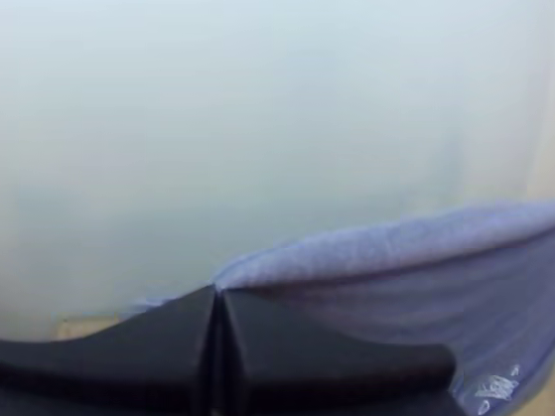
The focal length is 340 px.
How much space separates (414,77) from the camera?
61.4 cm

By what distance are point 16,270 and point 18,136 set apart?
26.6 centimetres

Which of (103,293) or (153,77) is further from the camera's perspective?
(103,293)

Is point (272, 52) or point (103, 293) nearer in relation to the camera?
point (272, 52)

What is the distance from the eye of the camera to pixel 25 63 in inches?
14.39

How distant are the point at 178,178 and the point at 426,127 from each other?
524mm

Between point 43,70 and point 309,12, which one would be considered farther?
point 309,12

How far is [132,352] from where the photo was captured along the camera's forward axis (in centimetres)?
4.5

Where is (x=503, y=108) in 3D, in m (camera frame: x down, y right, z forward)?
(-0.262, 0.636, 0.765)

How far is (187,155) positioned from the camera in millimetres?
529

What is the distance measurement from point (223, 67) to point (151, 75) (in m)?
0.110

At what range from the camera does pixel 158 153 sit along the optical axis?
0.509 metres

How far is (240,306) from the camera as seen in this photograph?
0.078 metres

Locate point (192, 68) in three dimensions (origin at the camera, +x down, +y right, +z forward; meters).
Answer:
(-0.210, -0.121, 0.469)

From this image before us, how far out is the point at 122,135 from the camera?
1.562 ft

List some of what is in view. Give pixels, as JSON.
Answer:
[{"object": "shirt", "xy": [420, 269]}]

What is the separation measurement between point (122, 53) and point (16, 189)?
285 millimetres

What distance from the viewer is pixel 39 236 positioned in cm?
49.0
